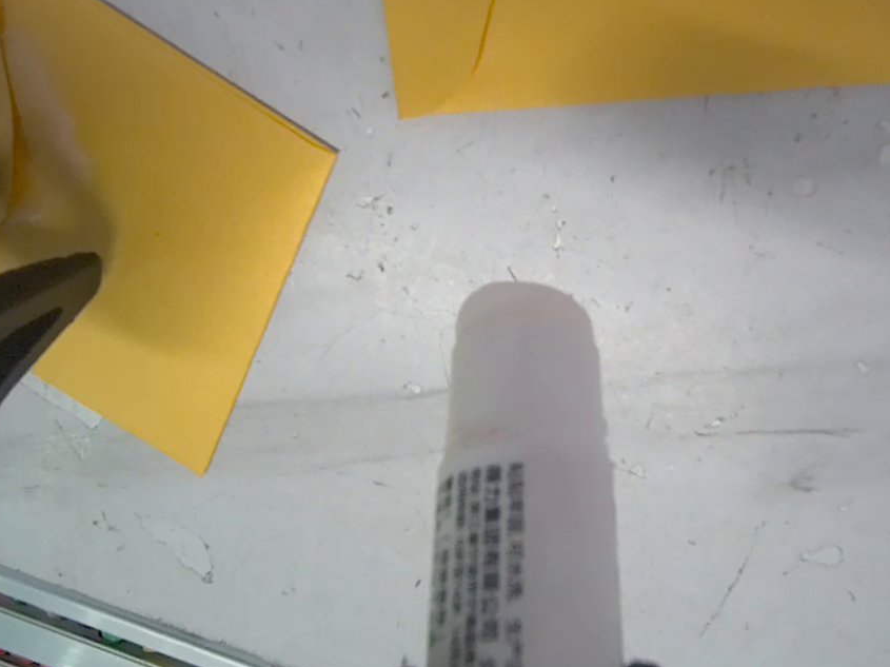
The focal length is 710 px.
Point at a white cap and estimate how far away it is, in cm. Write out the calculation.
Location: (498, 399)
Edges: (452, 367), (598, 367)
Apparent span = 598 − 452 = 146 px
Physical span ≈ 2.1 cm
Depth = focal length × physical span / apparent span = 710 × 2.1 / 146 = 10.2 cm
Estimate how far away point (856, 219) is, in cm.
15.7
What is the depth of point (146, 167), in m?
0.183
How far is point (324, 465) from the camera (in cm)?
21.0
